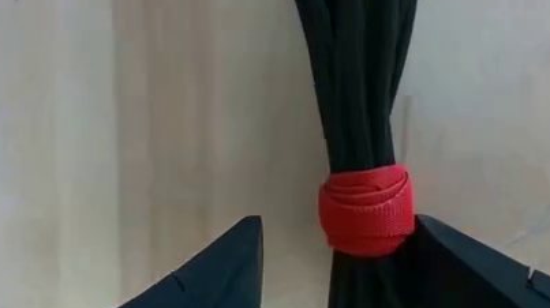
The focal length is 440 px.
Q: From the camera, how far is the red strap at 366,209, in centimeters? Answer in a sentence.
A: From the viewpoint of this photo, the red strap at 366,209 is 10 centimeters away.
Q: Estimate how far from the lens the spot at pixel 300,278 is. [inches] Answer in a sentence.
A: The spot at pixel 300,278 has a depth from the camera of 5 inches.
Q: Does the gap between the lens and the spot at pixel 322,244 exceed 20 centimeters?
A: no
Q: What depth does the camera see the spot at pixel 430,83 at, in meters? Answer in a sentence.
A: Seen from the camera, the spot at pixel 430,83 lies at a depth of 0.11 meters.
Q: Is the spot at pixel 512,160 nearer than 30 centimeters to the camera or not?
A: yes
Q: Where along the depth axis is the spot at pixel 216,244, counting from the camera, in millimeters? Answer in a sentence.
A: Along the camera's viewing axis, the spot at pixel 216,244 is 89 millimeters out.
